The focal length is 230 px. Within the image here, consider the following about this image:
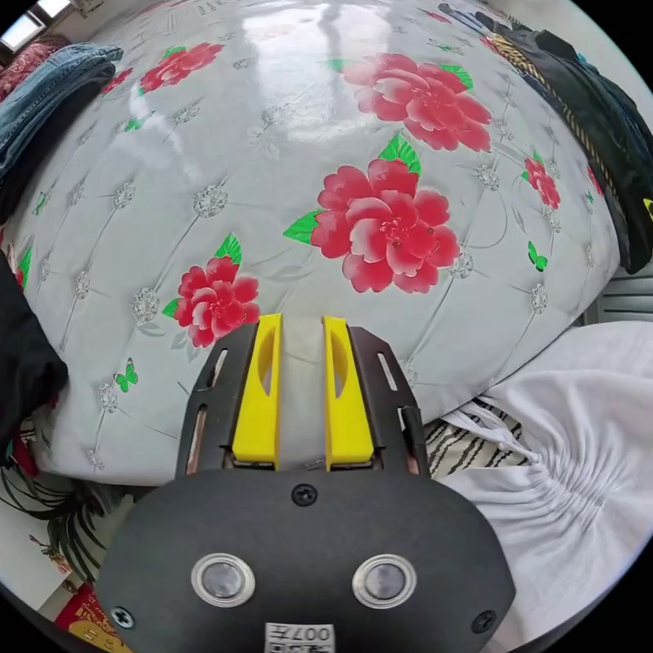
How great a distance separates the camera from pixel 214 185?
0.152 metres

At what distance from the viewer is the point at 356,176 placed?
156mm

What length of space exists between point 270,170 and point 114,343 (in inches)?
8.19

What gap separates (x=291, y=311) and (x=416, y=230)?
0.113m

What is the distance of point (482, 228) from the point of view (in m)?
0.160

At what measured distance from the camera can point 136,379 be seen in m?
0.156

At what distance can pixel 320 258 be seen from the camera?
15.9 centimetres

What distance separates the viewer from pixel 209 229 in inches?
6.08

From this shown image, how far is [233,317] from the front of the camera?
0.158 m

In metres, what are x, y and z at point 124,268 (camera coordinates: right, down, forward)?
(-0.182, -0.051, 0.153)

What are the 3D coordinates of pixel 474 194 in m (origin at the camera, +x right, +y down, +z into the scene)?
(0.133, -0.114, 0.158)

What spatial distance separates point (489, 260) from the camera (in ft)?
0.530

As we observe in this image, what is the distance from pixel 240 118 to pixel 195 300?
0.177 meters

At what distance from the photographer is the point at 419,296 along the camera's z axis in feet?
0.531

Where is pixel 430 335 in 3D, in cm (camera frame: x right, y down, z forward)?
(7.8, 0.7, 16.3)

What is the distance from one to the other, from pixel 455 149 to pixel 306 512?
266mm

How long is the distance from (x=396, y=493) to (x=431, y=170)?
0.710 ft

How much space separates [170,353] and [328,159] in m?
0.203
